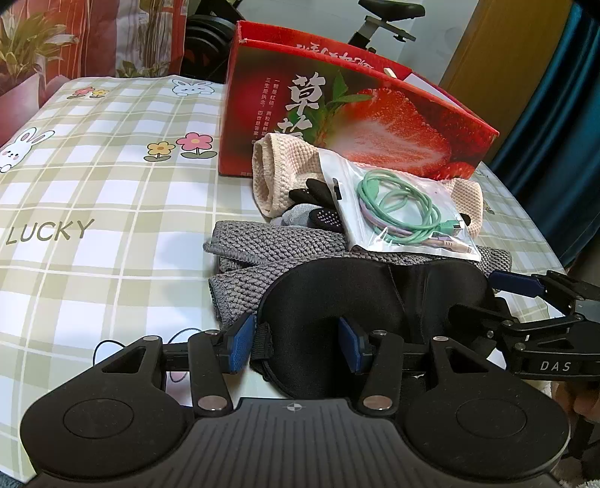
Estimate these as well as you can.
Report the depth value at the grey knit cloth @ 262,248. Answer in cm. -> 17.5 cm
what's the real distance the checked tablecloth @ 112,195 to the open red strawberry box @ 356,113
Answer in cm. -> 22.6 cm
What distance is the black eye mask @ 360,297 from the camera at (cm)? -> 16.9 cm
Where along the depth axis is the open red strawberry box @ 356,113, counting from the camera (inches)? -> 8.7 in
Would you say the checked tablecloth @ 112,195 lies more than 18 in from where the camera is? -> no
